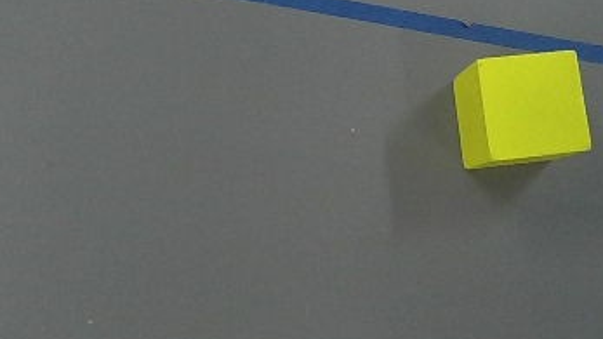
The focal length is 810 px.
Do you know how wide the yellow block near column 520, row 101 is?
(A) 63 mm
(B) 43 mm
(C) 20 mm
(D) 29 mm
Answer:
A
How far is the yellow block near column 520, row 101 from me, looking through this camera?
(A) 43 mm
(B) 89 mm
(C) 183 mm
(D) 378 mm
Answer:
D
